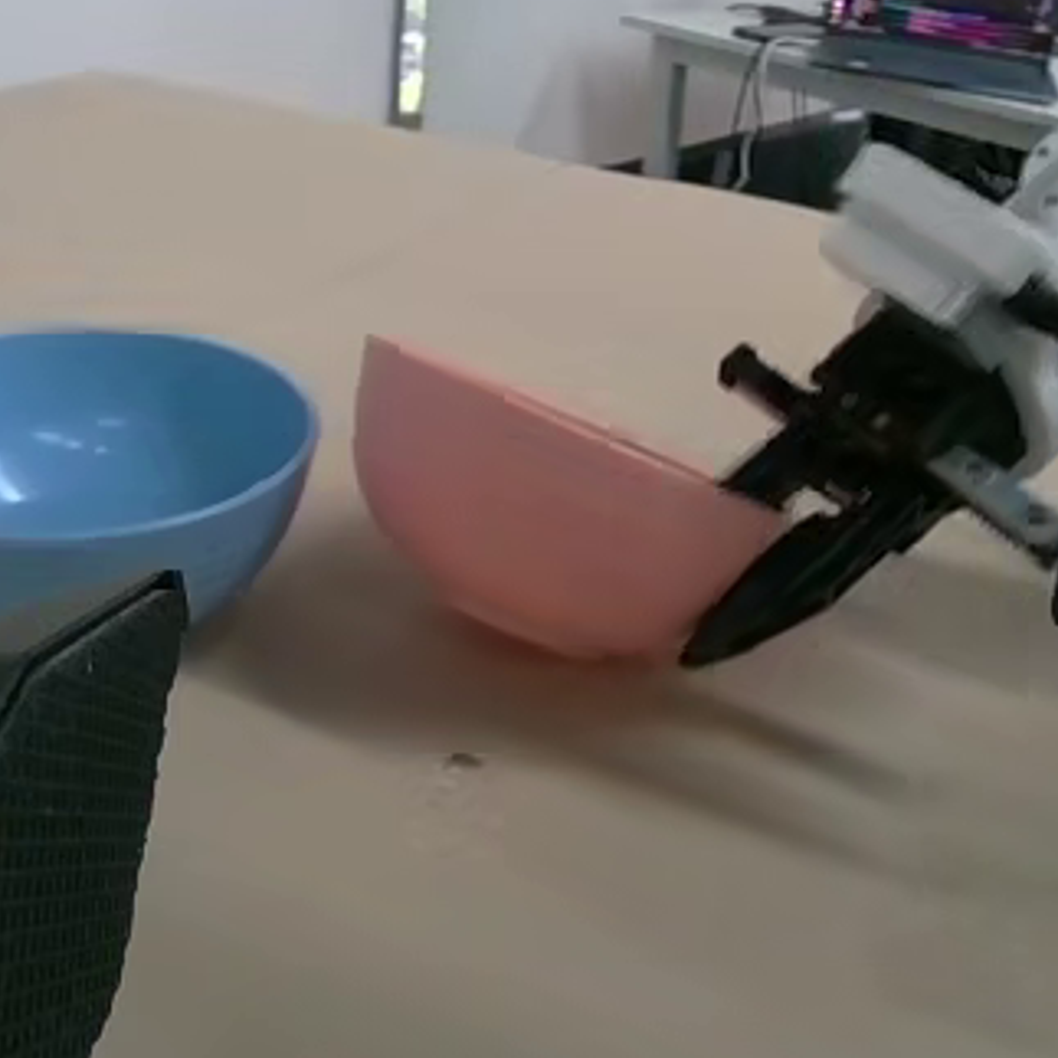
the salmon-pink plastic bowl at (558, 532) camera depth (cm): 31.1
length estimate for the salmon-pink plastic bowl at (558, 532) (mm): 99
